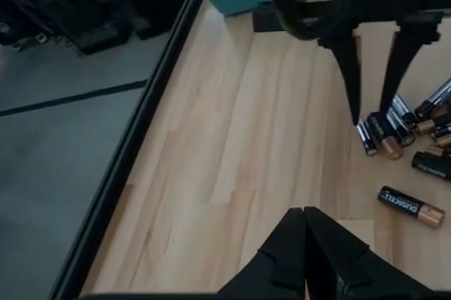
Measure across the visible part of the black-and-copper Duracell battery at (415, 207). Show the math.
Physical size: about 4.9 cm
Endpoints: (380, 190), (442, 221)
Apparent size = sqrt((442 - 380)^2 + (221 - 190)^2) = 69 px
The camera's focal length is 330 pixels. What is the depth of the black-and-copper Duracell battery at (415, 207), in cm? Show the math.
Distance from the camera = focal length * physical size / apparent size = 330 * 4.9 / 69 = 23.4 cm
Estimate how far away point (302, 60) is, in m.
0.393
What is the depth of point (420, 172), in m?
0.266
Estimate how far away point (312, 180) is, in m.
0.301
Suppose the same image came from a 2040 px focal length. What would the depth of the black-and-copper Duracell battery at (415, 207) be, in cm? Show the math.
Distance from the camera = focal length * physical size / apparent size = 2040 * 4.9 / 69 = 144.9 cm
